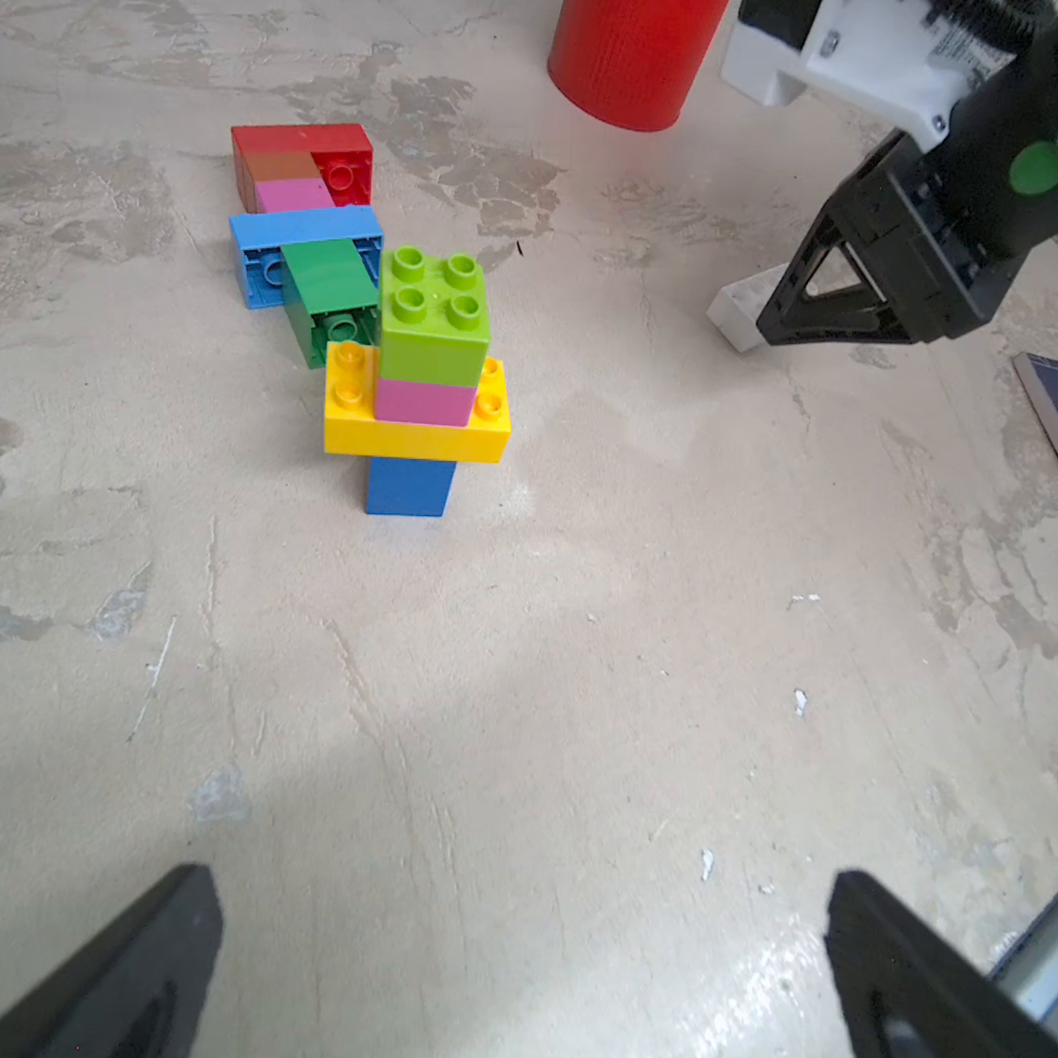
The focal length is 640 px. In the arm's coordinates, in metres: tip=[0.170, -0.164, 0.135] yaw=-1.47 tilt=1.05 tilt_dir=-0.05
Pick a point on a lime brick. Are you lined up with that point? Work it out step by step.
Lime brick: pixel (435, 318)
Going straight down, the gripper lands at: (431, 933)
Error right in the image ≈ -0.022 m
Error up in the image ≈ 0.141 m
Image right, in the arm's axes = (cos(yaw), sin(yaw)) = (cos(-1.47), sin(-1.47)) = (0.101, -0.995)
Image up, in the arm's axes = (-sin(yaw), cos(yaw)) = (0.995, 0.101)
Move = error right * image right + error up * image up = -0.022 * (0.101, -0.995) + 0.141 * (0.995, 0.101) = (0.138, 0.036) m
New position = tip + move = (0.170, -0.164) + (0.138, 0.036) = (0.308, -0.128) m
Distance to move = sqrt(0.138^2 + 0.036^2) = 0.143 m
Lined up (within 0.02 m)? 0.143 >= 0.02, so no
